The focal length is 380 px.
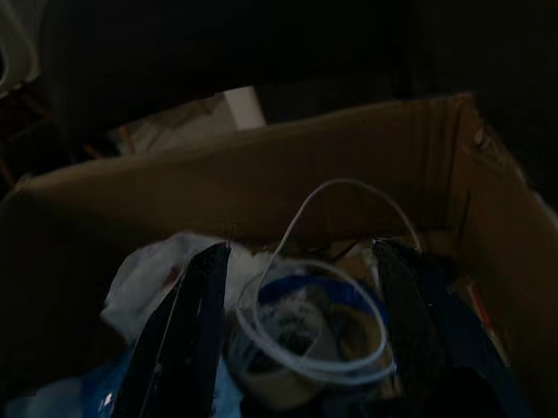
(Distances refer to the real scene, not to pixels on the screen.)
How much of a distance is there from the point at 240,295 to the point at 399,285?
22.7 cm

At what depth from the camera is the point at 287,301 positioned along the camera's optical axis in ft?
1.007

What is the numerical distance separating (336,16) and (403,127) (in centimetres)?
17.4

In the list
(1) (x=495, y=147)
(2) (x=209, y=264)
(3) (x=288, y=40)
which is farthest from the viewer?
(3) (x=288, y=40)

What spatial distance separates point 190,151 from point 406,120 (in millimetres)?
192

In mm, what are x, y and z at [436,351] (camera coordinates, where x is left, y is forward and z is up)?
(-29, 72, -27)

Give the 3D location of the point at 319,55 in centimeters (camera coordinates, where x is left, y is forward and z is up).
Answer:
(-4.6, 43.2, 17.8)

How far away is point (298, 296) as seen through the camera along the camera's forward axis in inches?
12.16

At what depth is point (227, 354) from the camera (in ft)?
0.908

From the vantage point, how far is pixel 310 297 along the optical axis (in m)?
0.308

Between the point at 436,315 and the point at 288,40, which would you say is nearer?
the point at 436,315

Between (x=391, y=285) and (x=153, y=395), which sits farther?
(x=391, y=285)

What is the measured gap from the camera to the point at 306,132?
32.4 cm

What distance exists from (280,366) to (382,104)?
22.1 cm

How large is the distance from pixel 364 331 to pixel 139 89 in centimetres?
37.3

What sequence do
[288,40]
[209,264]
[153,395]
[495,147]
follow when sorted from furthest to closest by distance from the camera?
[288,40]
[495,147]
[209,264]
[153,395]

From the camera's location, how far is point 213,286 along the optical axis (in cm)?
8.9

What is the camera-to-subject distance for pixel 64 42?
0.428 metres

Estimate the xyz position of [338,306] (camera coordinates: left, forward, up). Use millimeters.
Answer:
(-49, 314, -80)

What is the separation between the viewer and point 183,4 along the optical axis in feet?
1.349

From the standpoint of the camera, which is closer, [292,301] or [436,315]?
[436,315]

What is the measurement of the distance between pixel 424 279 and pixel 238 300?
0.240 metres

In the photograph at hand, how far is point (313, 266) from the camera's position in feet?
1.121
